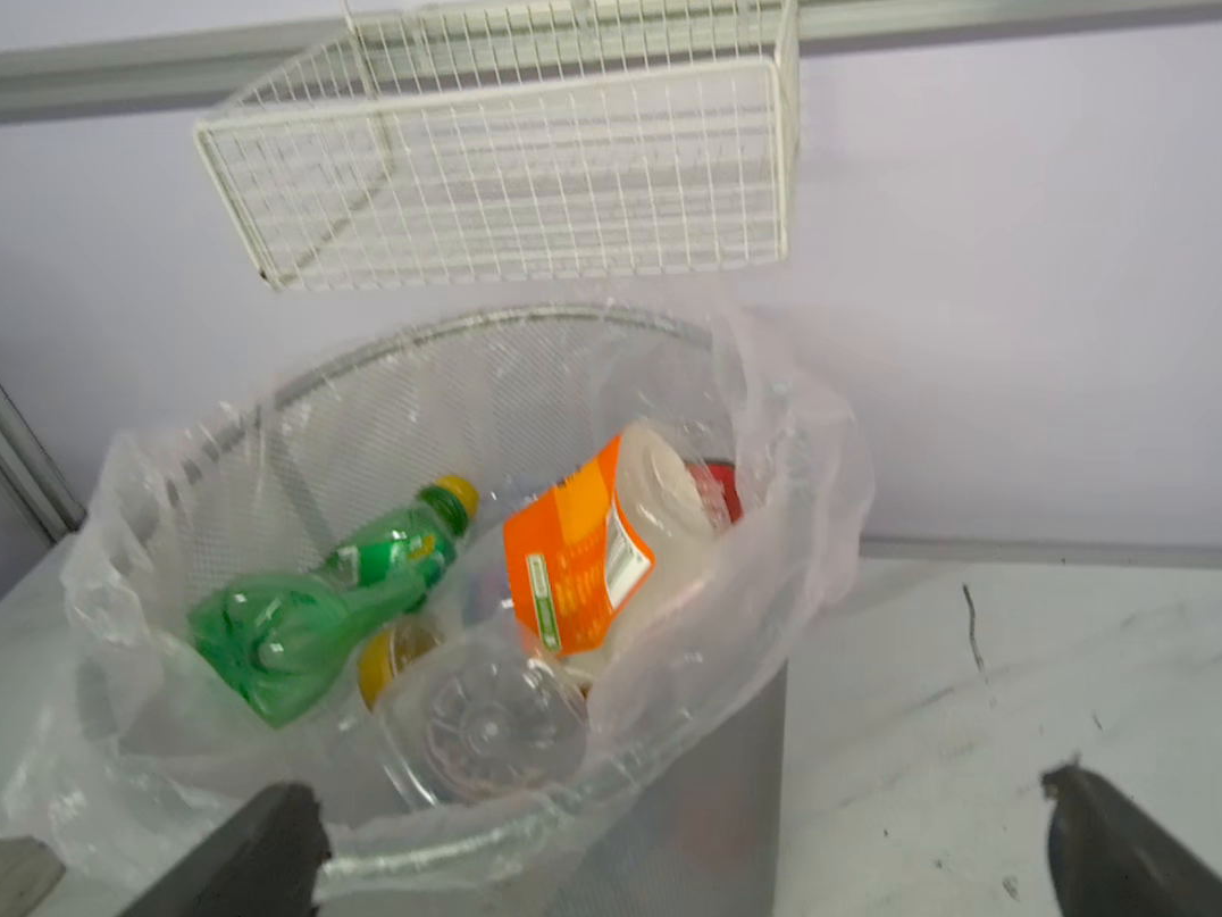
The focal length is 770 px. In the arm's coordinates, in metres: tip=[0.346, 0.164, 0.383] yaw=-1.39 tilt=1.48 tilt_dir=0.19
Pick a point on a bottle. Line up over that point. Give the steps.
Bottle: pixel (415, 534)
Where the gripper would land: below the picture
Error right in the picture ≈ -0.136 m
Error up in the picture ≈ 0.214 m
Picture right, in the arm's axes = (cos(yaw), sin(yaw)) = (cos(-1.39), sin(-1.39)) = (0.180, -0.984)
Picture up, in the arm's axes = (-sin(yaw), cos(yaw)) = (0.984, 0.180)
Move = error right × picture right + error up × picture up = -0.136 × (0.180, -0.984) + 0.214 × (0.984, 0.180) = (0.186, 0.172) m
Target = tip + move = (0.346, 0.164) + (0.186, 0.172) = (0.532, 0.336) m
Distance to move = √(0.186² + 0.172²) = 0.253 m
Lined up before the move (within 0.02 m)? 0.253 ≥ 0.02, so no
